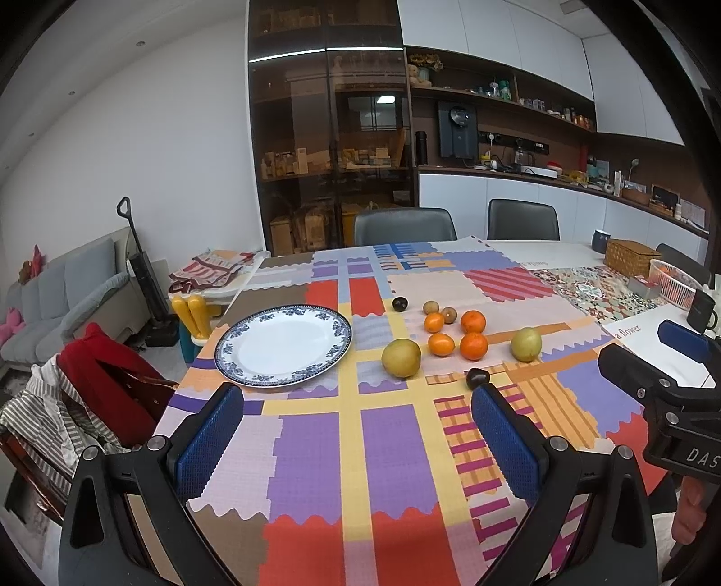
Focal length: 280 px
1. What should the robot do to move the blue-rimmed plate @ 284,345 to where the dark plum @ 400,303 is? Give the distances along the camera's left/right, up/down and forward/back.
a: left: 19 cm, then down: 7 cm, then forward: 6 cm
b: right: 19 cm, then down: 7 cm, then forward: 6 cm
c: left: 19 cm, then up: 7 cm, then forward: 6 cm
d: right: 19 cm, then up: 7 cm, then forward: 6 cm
d
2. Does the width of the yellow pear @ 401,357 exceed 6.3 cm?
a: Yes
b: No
b
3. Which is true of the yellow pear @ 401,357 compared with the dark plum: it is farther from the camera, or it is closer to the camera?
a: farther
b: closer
b
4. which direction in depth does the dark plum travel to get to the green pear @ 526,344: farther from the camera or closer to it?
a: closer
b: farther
a
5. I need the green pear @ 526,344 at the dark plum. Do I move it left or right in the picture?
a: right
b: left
b
